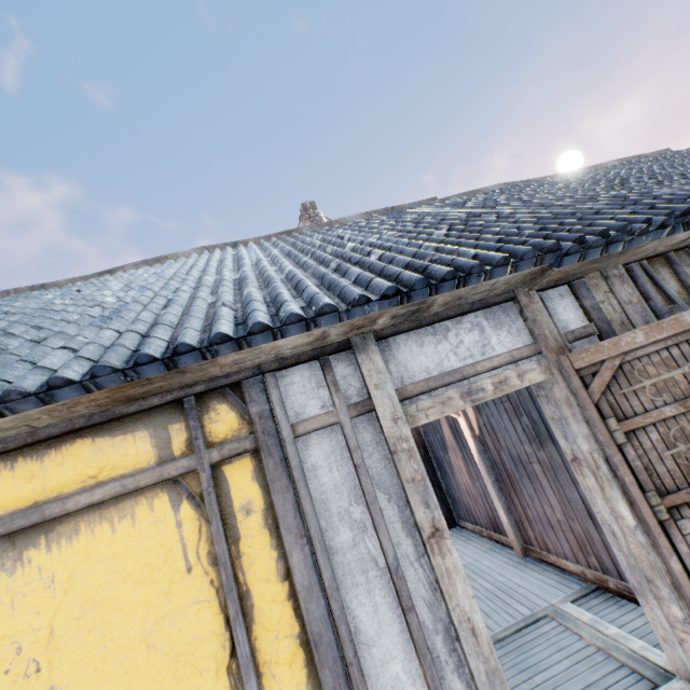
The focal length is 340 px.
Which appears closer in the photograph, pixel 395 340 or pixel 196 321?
pixel 196 321

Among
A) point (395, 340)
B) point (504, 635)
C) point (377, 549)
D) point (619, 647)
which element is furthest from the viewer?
point (504, 635)

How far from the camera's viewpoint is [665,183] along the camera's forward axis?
3641mm

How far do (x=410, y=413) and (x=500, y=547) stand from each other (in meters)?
4.57

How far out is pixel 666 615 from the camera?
2.22 meters

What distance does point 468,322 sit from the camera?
2.65 metres

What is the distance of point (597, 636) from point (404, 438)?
2771mm

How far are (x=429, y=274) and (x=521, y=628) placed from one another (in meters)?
3.77

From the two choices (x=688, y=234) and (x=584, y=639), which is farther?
(x=584, y=639)

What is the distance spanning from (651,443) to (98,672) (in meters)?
3.49

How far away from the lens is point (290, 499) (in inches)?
82.4

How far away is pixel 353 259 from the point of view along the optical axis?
9.66 feet

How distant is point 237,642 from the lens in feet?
6.06

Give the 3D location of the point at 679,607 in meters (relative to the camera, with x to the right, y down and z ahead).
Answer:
(2.05, 1.61, 2.12)

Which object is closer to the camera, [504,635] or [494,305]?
[494,305]

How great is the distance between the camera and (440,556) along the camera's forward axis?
6.73 ft

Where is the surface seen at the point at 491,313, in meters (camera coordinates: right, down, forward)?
(1.14, -0.25, 2.69)

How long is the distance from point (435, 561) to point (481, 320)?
5.50ft

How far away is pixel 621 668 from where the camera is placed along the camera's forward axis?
2.67 meters

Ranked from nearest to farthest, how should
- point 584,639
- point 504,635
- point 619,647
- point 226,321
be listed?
1. point 226,321
2. point 619,647
3. point 584,639
4. point 504,635

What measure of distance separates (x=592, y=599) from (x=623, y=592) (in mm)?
320

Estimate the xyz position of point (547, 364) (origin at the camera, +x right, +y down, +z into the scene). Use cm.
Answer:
(151, 15, 257)

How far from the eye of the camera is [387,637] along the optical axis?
76.9 inches
